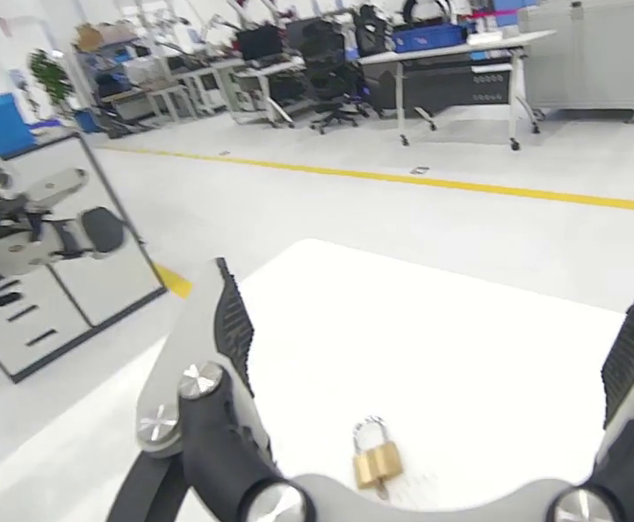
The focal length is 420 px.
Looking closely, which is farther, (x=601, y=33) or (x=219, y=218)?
(x=219, y=218)

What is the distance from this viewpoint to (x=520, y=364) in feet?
1.454

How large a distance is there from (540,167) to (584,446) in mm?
2478

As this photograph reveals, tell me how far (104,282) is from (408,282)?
2.194 metres

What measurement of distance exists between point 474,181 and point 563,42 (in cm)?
132.7

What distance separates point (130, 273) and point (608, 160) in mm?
2859

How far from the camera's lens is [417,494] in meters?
0.378

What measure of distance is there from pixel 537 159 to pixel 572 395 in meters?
2.545

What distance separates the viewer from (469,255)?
1886 millimetres

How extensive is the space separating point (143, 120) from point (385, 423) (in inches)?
278.84

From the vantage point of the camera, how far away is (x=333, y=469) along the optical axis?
43.8 cm

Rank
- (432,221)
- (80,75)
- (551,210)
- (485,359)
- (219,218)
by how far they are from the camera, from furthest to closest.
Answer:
(80,75), (219,218), (432,221), (551,210), (485,359)

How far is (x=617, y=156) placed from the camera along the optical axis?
2163 mm

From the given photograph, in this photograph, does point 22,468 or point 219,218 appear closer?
point 22,468

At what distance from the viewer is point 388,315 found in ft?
1.967

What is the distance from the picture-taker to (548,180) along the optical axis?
86.74 inches

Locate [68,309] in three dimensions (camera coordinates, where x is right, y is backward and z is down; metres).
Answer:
(-1.229, -2.370, 0.237)

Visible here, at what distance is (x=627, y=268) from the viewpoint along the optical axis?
4.691 ft

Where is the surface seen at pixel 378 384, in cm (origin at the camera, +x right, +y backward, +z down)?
(7.8, -50.5, 14.8)

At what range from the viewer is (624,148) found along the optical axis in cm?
219.9

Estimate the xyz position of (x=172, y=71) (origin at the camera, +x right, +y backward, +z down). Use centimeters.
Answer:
(-206.0, -637.0, -276.5)

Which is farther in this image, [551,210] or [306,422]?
[551,210]

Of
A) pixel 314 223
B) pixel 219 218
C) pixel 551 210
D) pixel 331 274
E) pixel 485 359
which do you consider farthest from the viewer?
pixel 219 218
